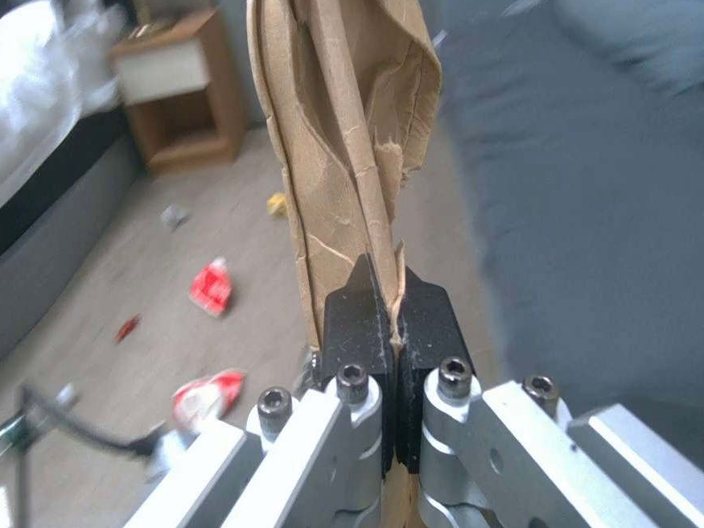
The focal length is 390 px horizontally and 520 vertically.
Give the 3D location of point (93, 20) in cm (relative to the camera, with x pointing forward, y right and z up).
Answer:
(121.3, -80.9, 57.2)

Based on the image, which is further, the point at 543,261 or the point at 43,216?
the point at 43,216

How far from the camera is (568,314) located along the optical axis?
1.687ft

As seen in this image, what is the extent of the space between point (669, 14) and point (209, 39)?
3.991 ft

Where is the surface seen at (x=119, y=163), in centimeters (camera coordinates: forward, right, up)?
(133.4, -80.2, 25.9)

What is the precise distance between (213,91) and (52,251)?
2.004ft

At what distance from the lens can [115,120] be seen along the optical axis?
1312mm

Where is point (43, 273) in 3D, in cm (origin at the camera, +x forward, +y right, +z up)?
(108.7, -87.5, -2.0)

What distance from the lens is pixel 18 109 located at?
995 millimetres

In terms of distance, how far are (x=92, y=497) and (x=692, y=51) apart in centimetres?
135.7

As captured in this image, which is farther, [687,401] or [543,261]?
[543,261]

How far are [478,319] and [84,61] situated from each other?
1.26m

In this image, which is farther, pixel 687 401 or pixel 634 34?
pixel 634 34

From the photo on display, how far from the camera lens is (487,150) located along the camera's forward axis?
0.80 metres

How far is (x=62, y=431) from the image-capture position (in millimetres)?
915

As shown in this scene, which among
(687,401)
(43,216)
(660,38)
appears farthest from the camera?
(43,216)

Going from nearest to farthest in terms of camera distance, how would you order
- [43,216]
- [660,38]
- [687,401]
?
[687,401] → [660,38] → [43,216]

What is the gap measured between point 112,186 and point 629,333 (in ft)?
4.74

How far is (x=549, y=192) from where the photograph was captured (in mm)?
676

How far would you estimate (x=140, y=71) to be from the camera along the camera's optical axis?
128.0cm

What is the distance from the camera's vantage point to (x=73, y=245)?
117.4 cm

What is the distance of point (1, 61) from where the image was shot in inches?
38.17

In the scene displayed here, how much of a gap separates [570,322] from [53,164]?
4.333 ft
